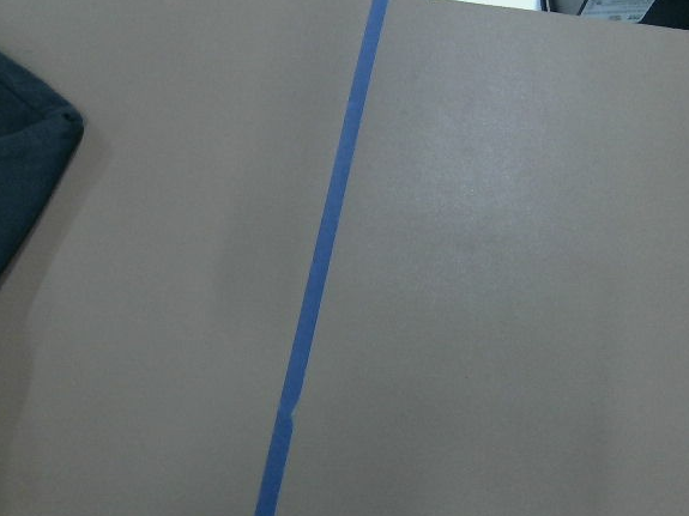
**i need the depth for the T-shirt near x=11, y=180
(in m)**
0.329

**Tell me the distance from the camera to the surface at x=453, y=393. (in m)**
0.291

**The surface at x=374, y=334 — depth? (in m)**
0.302

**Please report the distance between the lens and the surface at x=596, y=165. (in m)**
0.321

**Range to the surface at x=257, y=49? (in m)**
0.356

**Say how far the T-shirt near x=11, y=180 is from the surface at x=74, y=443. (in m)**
0.156

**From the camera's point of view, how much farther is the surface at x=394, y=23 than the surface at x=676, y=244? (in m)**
0.049

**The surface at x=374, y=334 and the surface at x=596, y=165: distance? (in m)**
0.164

